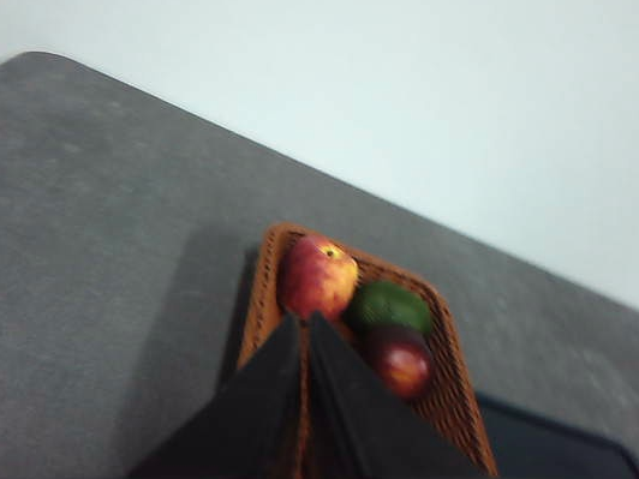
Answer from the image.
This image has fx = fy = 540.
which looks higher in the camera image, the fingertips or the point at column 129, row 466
the fingertips
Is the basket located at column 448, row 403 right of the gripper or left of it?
right
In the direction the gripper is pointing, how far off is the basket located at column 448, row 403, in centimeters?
approx. 25.1 cm
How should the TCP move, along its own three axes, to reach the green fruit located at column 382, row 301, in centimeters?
7.0 cm right, 19.3 cm down and 32.9 cm forward
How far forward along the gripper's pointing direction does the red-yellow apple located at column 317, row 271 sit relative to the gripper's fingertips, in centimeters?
approx. 30.9 cm
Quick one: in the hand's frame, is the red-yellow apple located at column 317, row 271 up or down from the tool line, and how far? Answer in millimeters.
151 mm down
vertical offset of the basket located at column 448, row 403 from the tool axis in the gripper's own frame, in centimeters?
24.0 cm down
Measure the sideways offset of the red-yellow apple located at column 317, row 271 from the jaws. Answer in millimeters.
10 mm right
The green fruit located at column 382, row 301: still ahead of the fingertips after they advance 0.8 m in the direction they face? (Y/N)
N
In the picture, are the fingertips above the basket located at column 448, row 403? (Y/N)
Y
